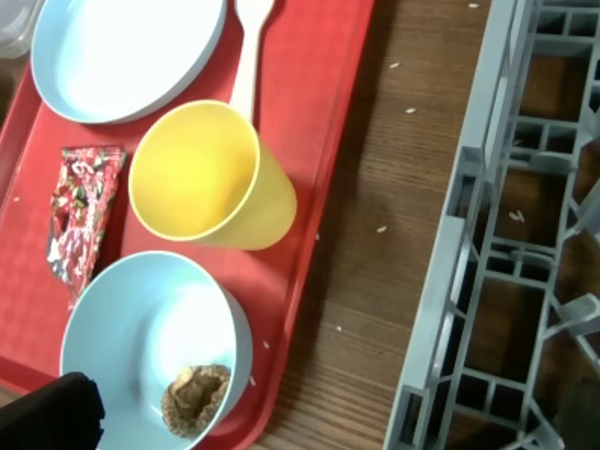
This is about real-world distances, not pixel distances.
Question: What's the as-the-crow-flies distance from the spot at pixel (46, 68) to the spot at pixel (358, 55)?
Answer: Around 27.5 cm.

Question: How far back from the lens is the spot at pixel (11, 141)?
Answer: Around 42.5 cm.

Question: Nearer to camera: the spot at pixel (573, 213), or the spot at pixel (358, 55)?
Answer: The spot at pixel (573, 213).

